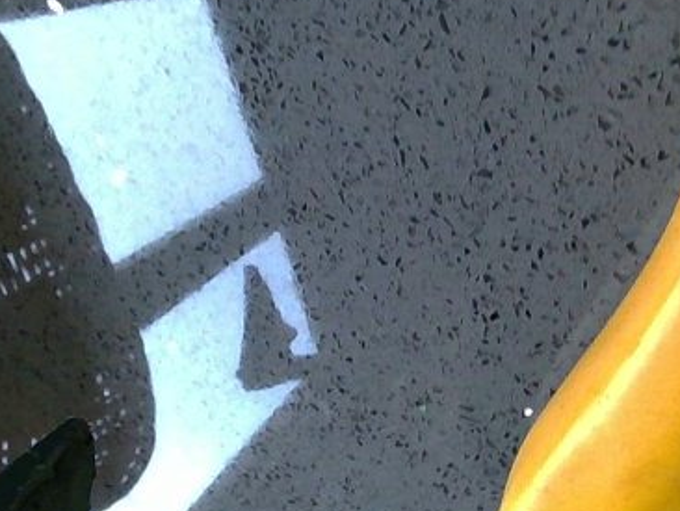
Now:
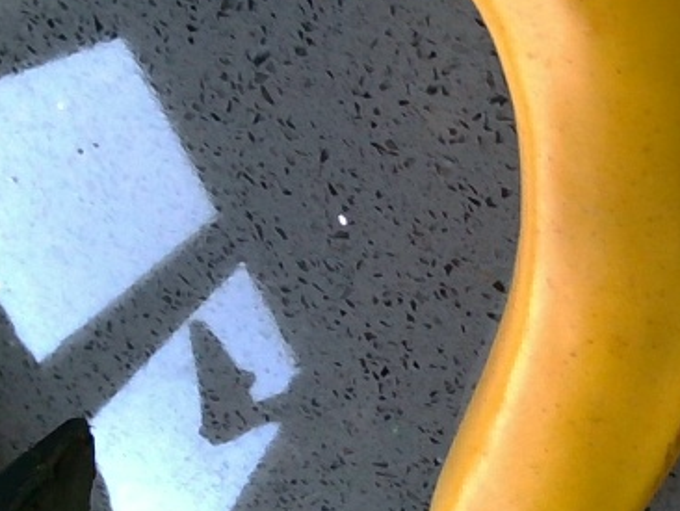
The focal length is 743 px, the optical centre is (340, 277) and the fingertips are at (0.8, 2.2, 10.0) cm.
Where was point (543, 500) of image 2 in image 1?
[658, 449]
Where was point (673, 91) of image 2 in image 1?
out of view
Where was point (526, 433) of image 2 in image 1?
[658, 380]
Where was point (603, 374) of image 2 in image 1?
out of view
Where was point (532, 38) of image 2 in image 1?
out of view
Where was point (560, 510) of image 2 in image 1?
[672, 461]
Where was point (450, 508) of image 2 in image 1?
[553, 446]
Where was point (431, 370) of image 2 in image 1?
[542, 322]
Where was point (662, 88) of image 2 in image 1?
out of view
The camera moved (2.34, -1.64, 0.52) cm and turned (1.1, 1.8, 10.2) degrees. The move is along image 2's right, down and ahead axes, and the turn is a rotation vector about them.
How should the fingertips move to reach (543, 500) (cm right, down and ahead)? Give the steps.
Same point in image 1: (658, 449)
Lens distortion: small
With the camera's turn undone = (658, 449) rotated by (-1.1, -1.8, -10.2) degrees = (658, 405)
Shift in x = 658 − 543 = 115 px
Pixels from centre = 658 − 340 = 318 px
Depth = (focal length × move right − pixels from centre × move ahead) / shift = (743 × 2.34 − 318 × 0.52) / 115 = (1738.62 − 165.36) / 115 = 1573.26 / 115 = 13.7 cm
Right of the camera = (x − centre x) × depth / focal length = (543 − 340) × 13.7 / 743 = 3.7 cm
Down from the camera = (y − centre y) × depth / focal length = (500 − 277) × 13.7 / 743 = 4.1 cm
Offset = (right, down, depth) − fingertips = (3.7, 4.1, 13.7) − (0.8, 2.2, 10.0) = (2.9, 1.9, 3.7) cm
Between the fingers? no
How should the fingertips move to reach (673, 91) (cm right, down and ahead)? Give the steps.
Same point in image 1: out of view, so can't triangulate
Depth ≈ 9.7 cm
Right of the camera = (x − centre x) × depth / focal length = (673 − 340) × 9.7 / 743 = 4.3 cm
Down from the camera = (y − centre y) × depth / focal length = (91 − 277) × 9.7 / 743 = -2.4 cm
Offset = (right, down, depth) − fingertips = (4.3, -2.4, 9.7) − (0.8, 2.2, 10.0) = (3.5, -4.6, -0.3) cm
Between the fingers? no
